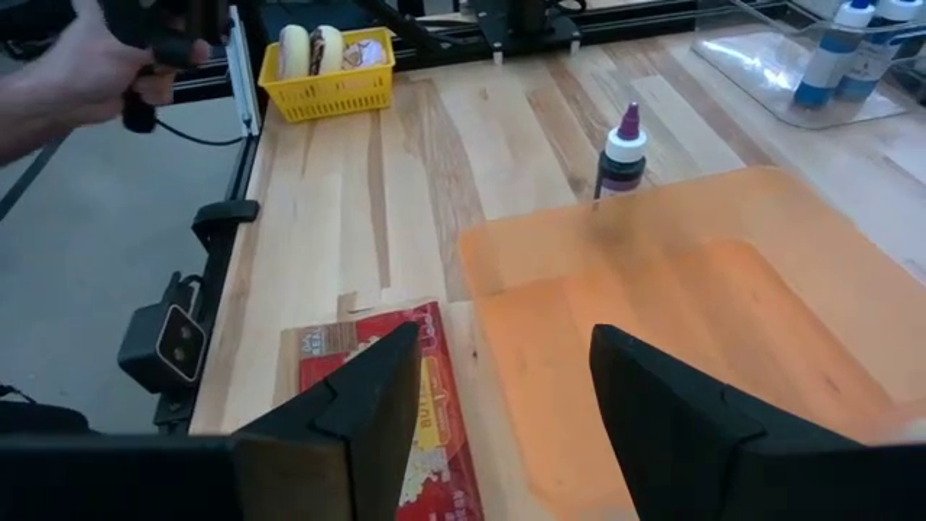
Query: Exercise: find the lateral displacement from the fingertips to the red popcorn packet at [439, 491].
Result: 24 millimetres left, approximately.
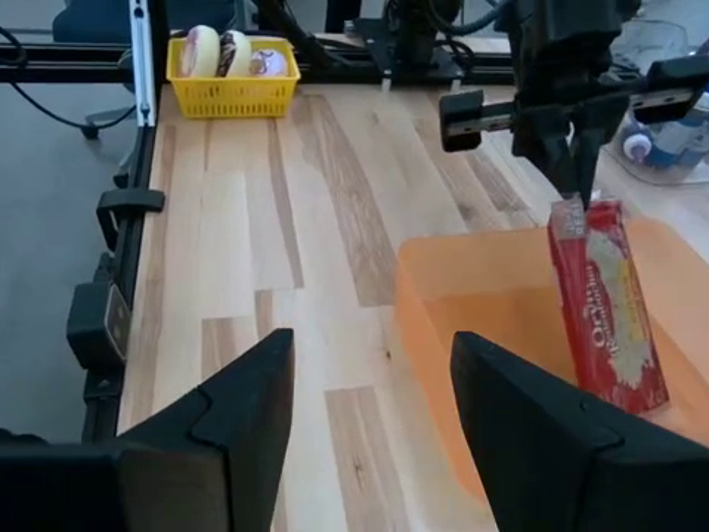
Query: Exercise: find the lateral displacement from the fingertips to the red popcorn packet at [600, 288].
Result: 184 millimetres right, approximately.
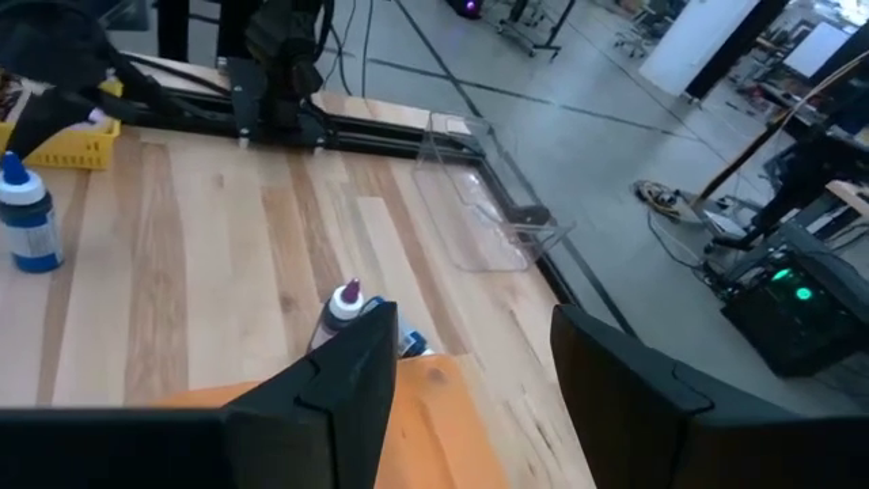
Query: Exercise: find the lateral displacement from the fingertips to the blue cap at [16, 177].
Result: 331 millimetres left, approximately.
